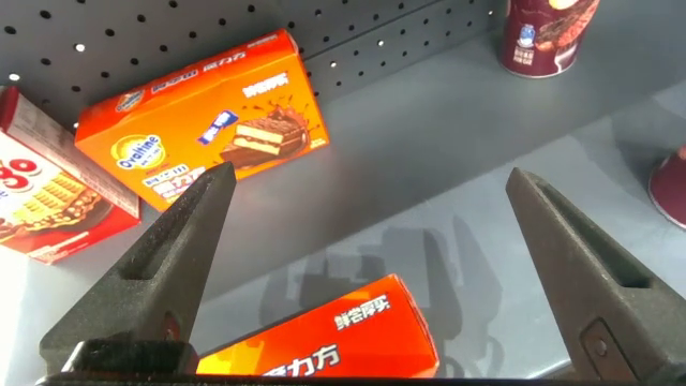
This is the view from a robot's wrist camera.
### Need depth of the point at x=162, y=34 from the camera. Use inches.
10.6 in.

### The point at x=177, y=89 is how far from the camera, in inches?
10.3 in.

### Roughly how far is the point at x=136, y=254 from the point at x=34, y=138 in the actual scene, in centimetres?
23.8 cm.

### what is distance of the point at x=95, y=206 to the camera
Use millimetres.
298 mm.

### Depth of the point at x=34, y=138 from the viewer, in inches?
9.7 in.

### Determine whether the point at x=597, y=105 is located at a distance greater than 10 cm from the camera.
Yes.

